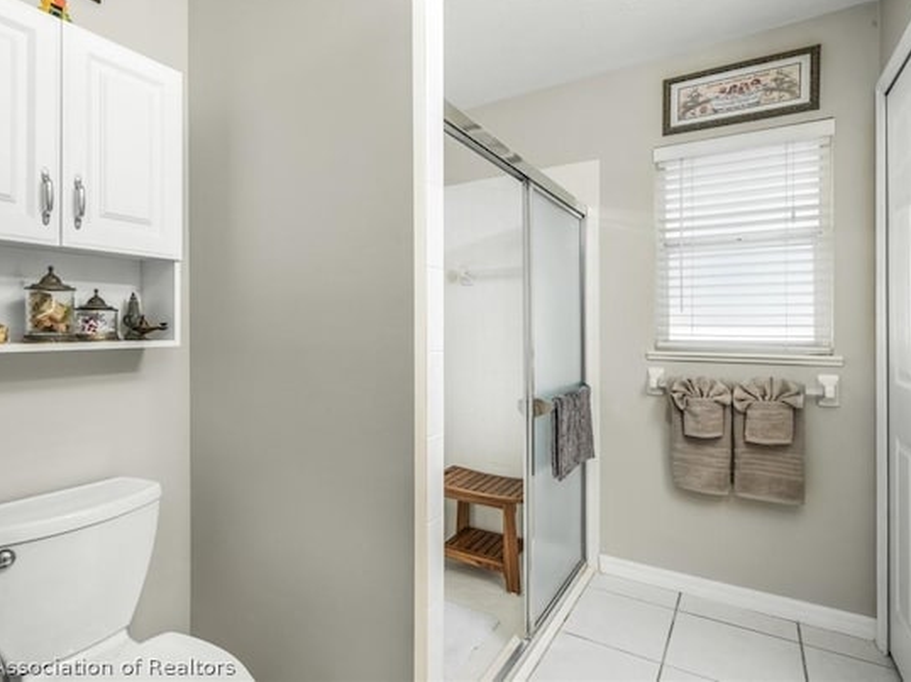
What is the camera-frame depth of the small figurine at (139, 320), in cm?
142.4
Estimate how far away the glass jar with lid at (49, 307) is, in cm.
125.1
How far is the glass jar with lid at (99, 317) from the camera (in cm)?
132.9
